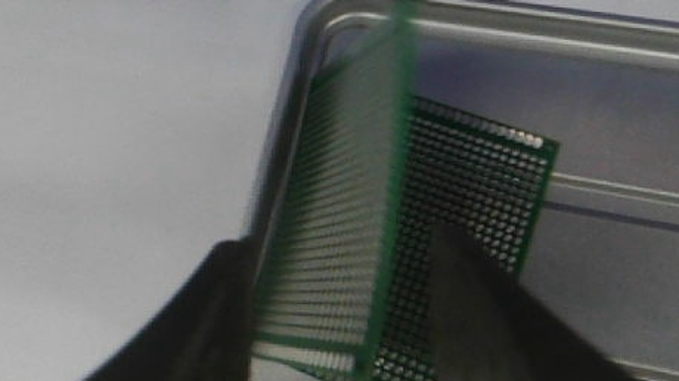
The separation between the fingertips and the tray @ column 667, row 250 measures 110 millimeters.
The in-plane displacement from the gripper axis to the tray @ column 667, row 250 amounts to 83 millimeters right and 33 millimeters down.
